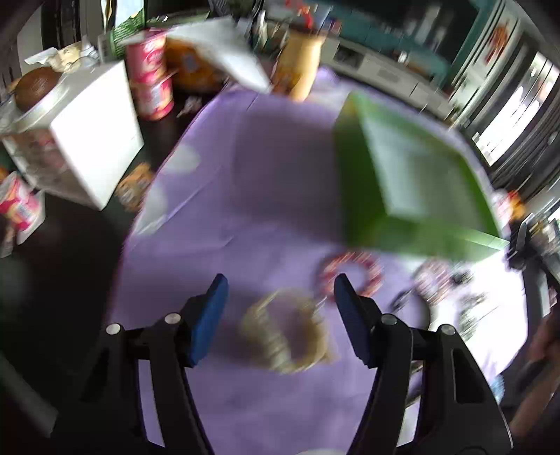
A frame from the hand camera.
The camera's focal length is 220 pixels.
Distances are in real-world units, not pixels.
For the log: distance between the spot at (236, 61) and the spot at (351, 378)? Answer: Around 16.2 in
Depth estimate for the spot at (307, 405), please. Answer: Around 5.0 in
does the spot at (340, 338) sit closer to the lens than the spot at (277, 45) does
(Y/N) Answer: Y
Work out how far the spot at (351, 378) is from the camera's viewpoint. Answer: Around 5.6 in
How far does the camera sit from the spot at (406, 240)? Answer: Around 6.7 in
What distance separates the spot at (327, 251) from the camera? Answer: Around 7.8 in
